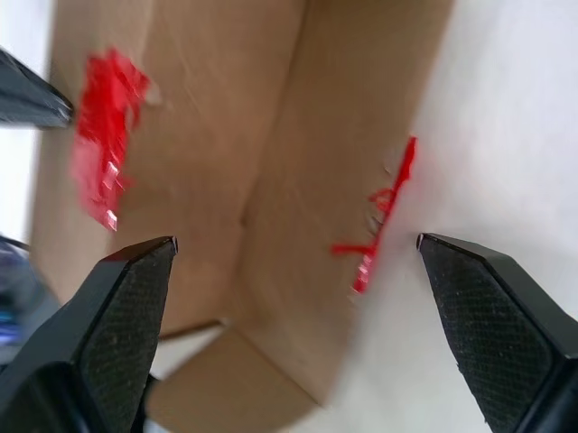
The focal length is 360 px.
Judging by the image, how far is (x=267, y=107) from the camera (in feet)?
0.402

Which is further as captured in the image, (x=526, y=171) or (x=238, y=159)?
(x=238, y=159)

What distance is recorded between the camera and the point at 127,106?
0.088 m

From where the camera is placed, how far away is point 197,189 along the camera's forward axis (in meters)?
0.113

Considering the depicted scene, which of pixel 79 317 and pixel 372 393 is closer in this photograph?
pixel 79 317

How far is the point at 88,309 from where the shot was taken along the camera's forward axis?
0.062 metres

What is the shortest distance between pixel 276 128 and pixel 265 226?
0.118 ft

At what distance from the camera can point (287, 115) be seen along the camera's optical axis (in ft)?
0.406

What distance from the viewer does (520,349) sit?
0.206 ft

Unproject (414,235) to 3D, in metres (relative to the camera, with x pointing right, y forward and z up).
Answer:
(0.037, 0.100, -0.006)

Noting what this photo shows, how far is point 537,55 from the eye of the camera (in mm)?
85

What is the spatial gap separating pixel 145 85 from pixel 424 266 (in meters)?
0.087

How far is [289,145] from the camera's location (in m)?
0.124

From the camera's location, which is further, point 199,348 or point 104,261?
point 199,348

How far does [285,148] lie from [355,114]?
0.029 metres

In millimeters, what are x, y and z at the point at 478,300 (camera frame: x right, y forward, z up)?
(41, 74, -18)

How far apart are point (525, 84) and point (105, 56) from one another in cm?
10.8

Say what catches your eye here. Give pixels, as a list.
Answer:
- torn red strand (391, 201)
